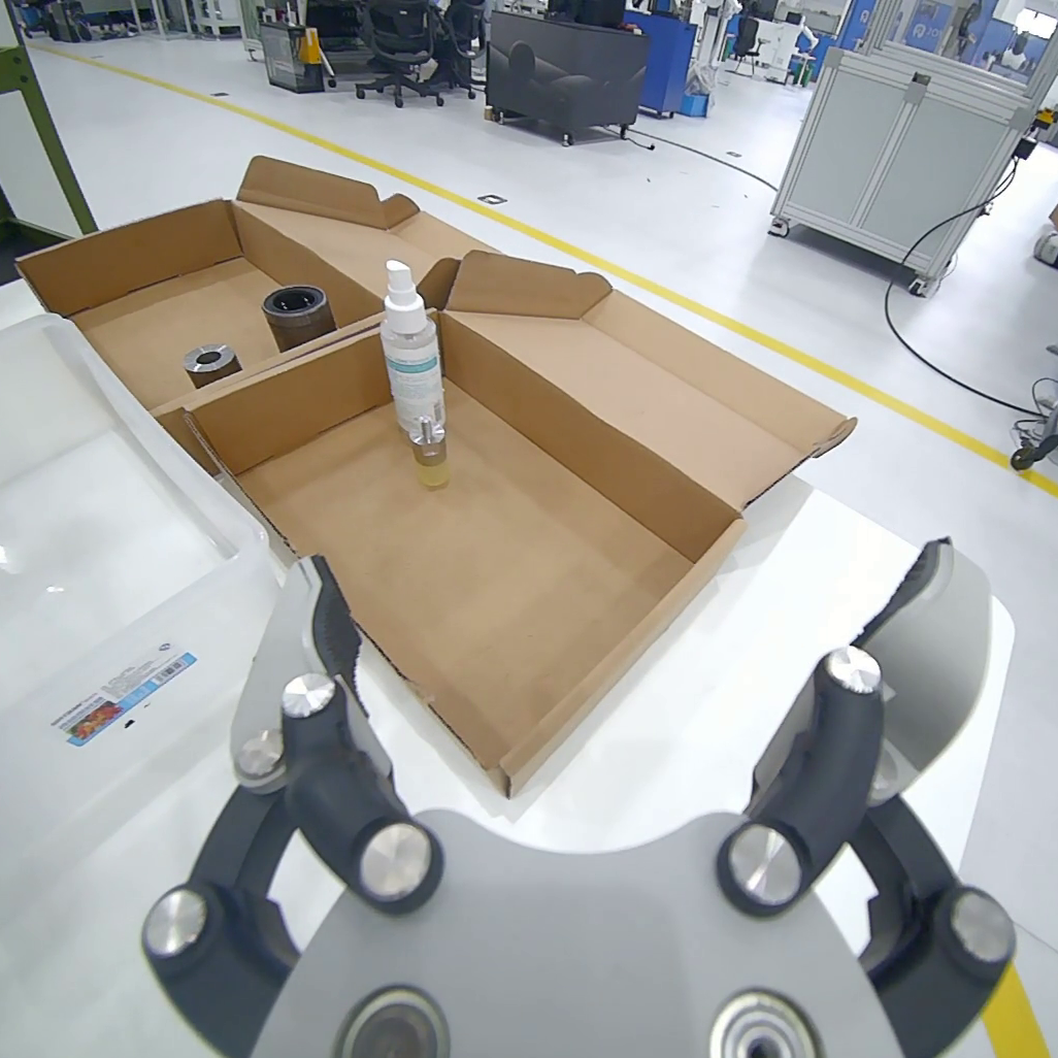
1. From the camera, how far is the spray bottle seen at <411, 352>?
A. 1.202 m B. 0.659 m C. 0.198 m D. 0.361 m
D
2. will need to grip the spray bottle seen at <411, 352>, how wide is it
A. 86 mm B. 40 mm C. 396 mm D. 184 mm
B
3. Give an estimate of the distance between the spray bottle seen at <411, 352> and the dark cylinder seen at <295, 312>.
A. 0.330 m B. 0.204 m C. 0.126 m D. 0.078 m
C
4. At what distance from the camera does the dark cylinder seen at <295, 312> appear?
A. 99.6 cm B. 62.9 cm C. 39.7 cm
C
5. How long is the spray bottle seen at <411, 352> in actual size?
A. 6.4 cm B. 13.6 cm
B
